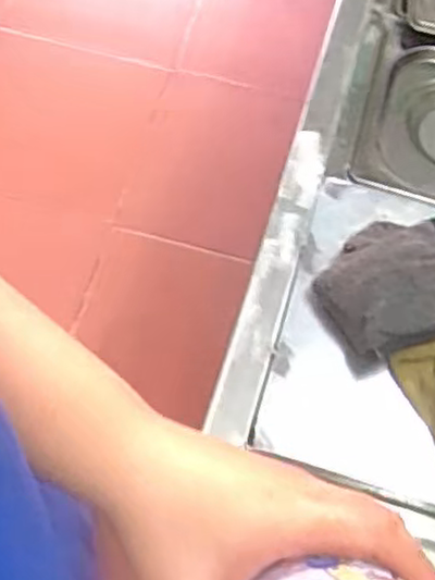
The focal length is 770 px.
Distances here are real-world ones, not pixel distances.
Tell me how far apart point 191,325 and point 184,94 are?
1.740 feet

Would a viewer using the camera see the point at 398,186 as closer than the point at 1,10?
Yes

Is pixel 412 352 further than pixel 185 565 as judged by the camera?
Yes

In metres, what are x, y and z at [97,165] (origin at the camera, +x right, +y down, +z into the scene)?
(-0.284, -0.293, 1.814)

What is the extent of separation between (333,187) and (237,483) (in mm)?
268

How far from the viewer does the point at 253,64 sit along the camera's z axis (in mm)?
1714

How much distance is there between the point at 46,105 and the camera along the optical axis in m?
1.780

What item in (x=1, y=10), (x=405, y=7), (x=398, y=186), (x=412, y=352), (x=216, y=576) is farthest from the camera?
(x=1, y=10)

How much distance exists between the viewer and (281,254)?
51.1 cm

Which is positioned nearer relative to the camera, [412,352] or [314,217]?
[412,352]

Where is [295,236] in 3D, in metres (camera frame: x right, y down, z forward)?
(0.052, -0.036, 0.516)

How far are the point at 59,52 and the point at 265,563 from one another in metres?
1.582

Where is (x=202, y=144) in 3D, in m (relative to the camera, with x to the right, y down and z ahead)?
(-0.033, -0.327, 1.715)

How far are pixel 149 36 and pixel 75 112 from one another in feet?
0.828

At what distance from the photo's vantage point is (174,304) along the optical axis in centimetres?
150.0

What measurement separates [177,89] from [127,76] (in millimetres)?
118

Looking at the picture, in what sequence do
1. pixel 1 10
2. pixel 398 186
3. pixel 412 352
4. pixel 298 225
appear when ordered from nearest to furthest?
pixel 412 352 < pixel 298 225 < pixel 398 186 < pixel 1 10

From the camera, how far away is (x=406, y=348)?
0.468m

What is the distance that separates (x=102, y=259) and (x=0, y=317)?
3.810 feet

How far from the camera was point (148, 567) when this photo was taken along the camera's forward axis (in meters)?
0.318

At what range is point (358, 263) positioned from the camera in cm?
47.4

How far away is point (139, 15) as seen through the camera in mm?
1796

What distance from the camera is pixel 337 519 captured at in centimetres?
31.0
